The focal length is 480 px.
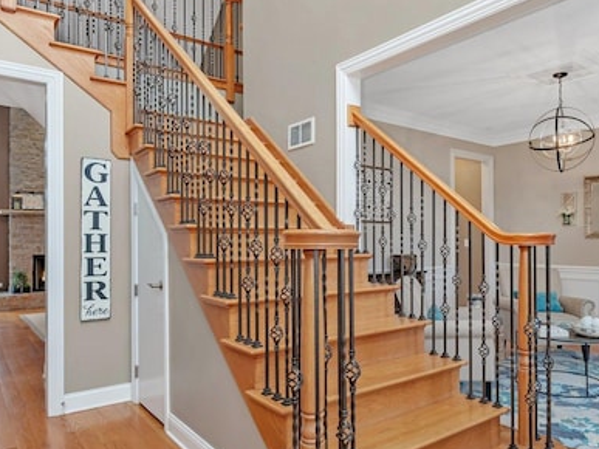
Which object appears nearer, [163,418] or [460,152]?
[163,418]

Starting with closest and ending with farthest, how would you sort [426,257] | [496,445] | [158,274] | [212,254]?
1. [496,445]
2. [212,254]
3. [158,274]
4. [426,257]

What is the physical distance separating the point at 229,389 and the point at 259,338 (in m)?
0.30

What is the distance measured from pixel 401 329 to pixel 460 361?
0.38 meters

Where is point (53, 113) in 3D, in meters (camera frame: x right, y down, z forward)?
(-1.70, -0.76, 3.76)

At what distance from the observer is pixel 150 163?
3.49 metres

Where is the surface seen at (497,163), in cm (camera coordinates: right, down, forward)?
(288, -88, 677)

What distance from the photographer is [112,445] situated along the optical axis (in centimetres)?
296

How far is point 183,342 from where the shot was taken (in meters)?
2.90

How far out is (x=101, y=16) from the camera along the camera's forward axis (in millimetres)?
4528

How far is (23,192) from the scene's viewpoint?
9.95 m

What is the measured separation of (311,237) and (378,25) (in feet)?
6.74

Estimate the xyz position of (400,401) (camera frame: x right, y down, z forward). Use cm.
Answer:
(51, 89, 231)

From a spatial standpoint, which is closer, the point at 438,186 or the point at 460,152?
the point at 438,186

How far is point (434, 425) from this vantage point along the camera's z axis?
216 cm

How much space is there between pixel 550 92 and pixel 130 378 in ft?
15.6

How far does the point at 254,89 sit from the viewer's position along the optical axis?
4.30 m

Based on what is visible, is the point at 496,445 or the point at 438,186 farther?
the point at 438,186

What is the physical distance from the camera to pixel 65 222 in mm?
3706

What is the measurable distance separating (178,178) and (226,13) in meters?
2.63

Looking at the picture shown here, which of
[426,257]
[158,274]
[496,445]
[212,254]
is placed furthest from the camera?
[426,257]

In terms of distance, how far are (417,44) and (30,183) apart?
9.23 meters

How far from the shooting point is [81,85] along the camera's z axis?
12.7 feet
